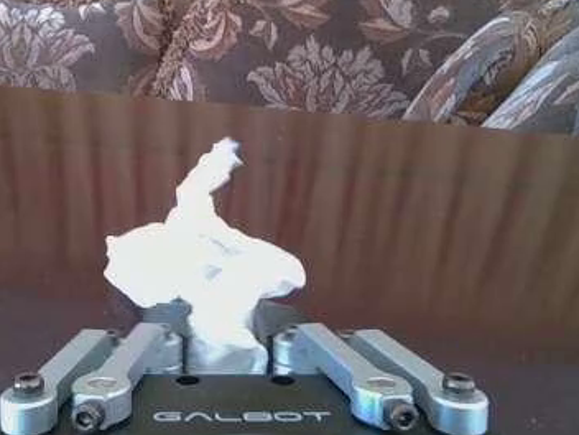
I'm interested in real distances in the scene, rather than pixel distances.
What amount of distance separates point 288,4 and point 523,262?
1045mm

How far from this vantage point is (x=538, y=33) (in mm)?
1035

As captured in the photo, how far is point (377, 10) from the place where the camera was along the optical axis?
121.6 cm

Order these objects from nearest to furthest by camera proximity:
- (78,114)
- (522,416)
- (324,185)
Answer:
(522,416) → (324,185) → (78,114)

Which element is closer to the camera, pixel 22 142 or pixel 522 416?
pixel 522 416

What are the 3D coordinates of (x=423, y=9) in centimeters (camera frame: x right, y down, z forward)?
(24.4, -38.4, 120.8)

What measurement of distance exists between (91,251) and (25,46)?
3.885ft

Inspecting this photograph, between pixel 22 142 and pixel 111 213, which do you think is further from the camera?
pixel 22 142

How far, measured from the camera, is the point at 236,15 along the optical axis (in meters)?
1.238

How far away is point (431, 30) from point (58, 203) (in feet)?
3.467

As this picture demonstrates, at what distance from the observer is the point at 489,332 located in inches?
9.61

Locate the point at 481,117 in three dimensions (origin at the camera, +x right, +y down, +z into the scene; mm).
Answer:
(272, -145, 971)

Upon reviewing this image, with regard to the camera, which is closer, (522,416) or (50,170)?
(522,416)

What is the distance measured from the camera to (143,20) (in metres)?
1.302

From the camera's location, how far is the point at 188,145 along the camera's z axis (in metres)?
0.350

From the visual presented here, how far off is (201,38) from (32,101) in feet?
3.028

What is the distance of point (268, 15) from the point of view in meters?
1.236

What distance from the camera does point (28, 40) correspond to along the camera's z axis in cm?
127.8

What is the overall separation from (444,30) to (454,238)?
3.301 feet

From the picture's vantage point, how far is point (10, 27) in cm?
127.5

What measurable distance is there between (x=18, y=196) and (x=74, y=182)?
0.028 meters

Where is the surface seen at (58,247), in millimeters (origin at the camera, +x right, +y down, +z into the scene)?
(-95, 13, 257)

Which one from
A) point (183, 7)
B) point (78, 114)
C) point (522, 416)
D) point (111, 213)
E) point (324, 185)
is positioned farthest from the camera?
point (183, 7)
